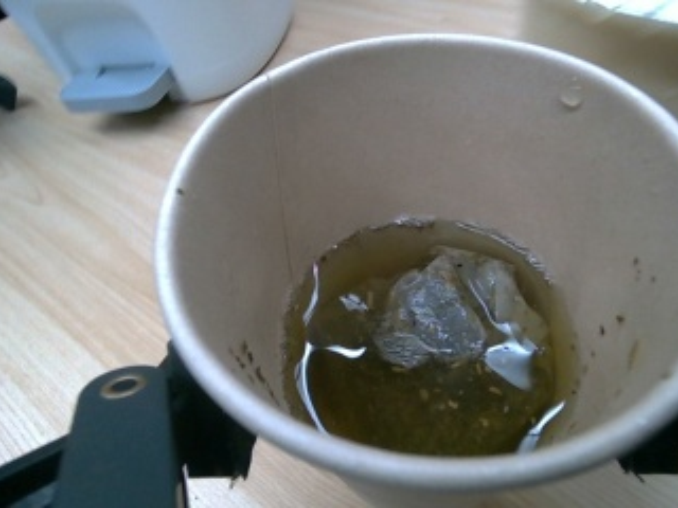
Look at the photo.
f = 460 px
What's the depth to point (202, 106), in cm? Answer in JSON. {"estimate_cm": 32.7}
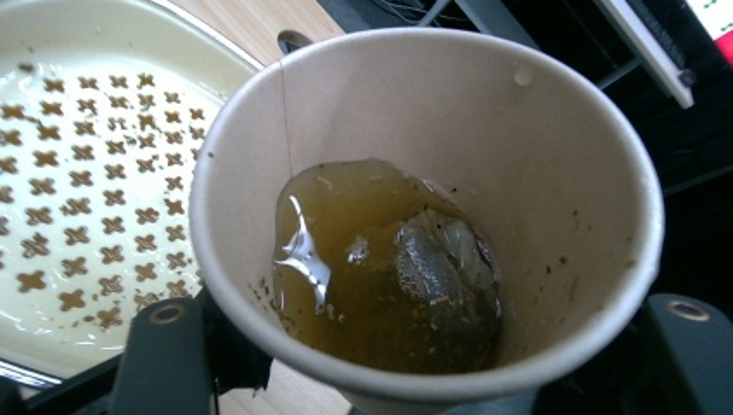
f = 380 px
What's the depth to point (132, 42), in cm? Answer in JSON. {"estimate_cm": 28.3}
